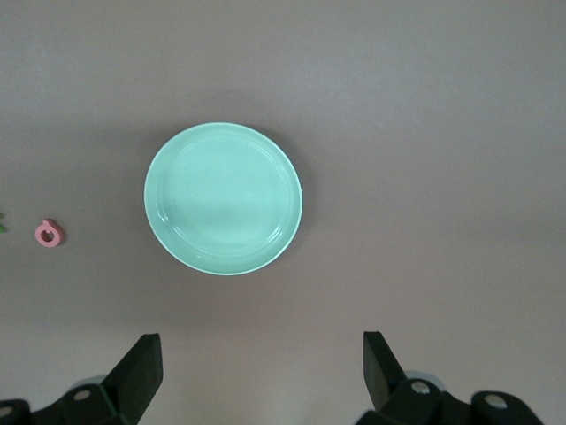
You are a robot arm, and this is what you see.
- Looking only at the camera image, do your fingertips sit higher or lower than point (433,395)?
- Higher
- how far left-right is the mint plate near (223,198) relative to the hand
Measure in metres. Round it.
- 0.07 m left
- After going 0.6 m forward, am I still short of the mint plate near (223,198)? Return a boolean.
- False
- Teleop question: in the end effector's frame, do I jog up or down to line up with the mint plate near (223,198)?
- Up
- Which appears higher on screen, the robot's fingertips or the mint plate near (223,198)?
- The mint plate near (223,198)
